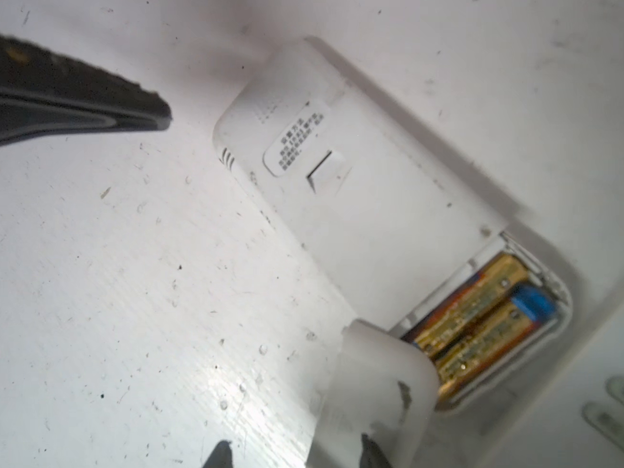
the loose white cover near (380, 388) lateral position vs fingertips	Right 0.025 m.
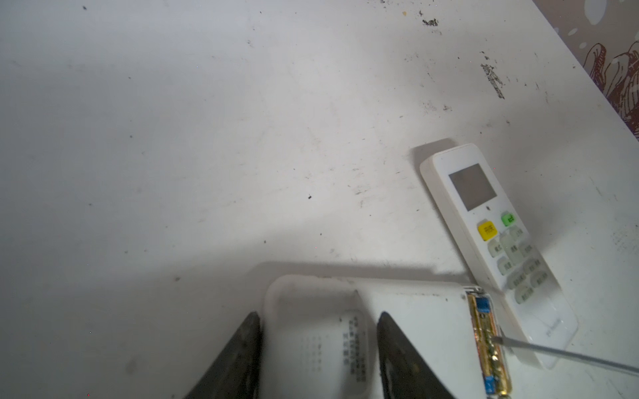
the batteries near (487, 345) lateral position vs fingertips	Right 0.092 m.
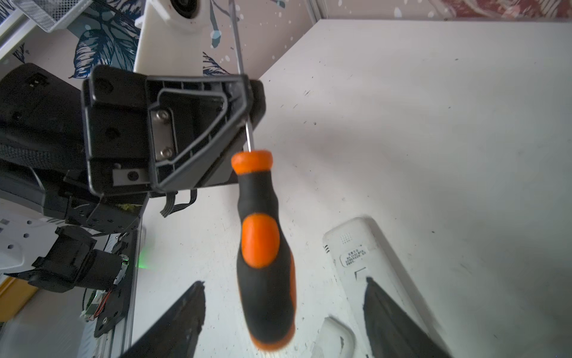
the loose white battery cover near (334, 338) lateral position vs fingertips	Right 0.046 m.
